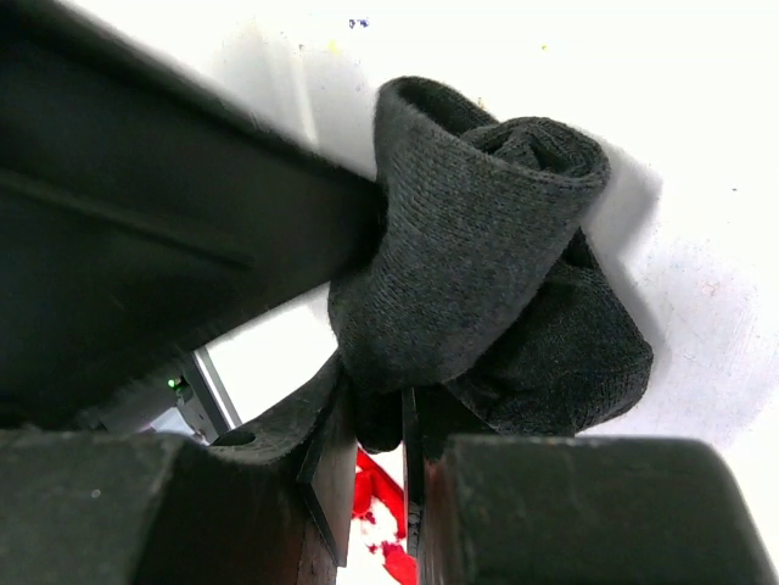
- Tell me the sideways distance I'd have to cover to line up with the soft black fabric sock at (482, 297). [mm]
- Right by 23 mm.
